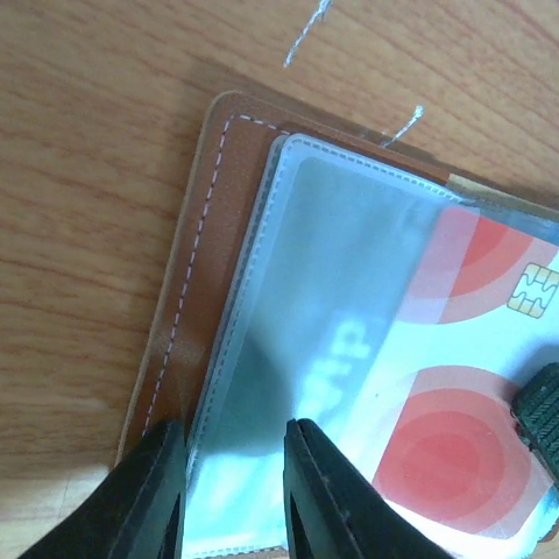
am I lined up on the brown card holder at (242, 127) to within 1 inch
Yes or no?
no
